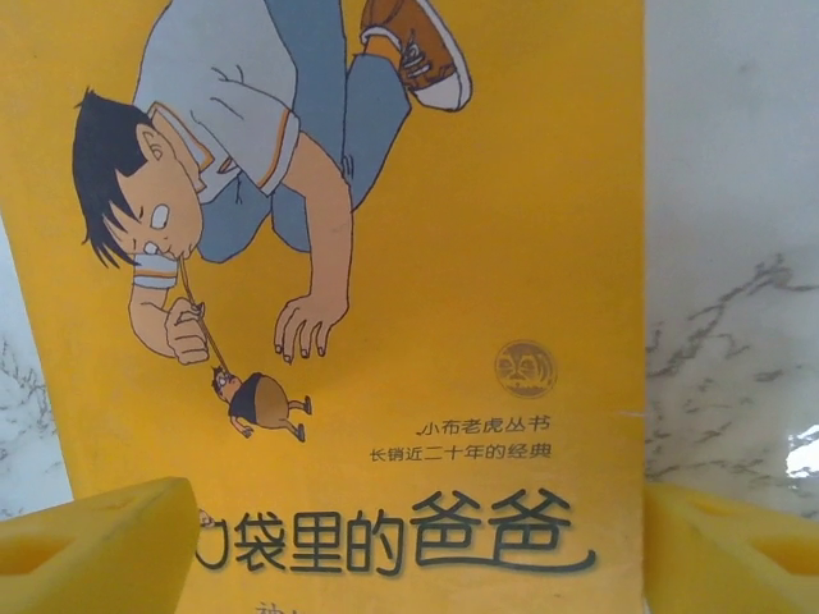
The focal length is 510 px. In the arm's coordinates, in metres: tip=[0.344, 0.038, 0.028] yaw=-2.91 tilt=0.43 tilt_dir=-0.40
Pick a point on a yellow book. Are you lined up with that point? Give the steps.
Yellow book: at (346, 303)
Where the gripper would land: (422, 485)
Offset right in the image ~ -0.015 m
Offset up in the image ~ 0.035 m
Image right, in the arm's axes = (cos(yaw), sin(yaw)) = (cos(-2.91), sin(-2.91)) = (-0.973, -0.230)
Image up, in the arm's axes = (-sin(yaw), cos(yaw)) = (0.230, -0.973)
Move = offset right * image right + offset up * image up = -0.015 * (-0.973, -0.230) + 0.035 * (0.230, -0.973) = (0.023, -0.031) m
Target = tip + move = (0.344, 0.038) + (0.023, -0.031) = (0.367, 0.007) m
Length of the move = sqrt(0.023**2 + (-0.031)**2) = 0.039 m
Lined up (within 0.02 m)? 0.039 >= 0.02, so no
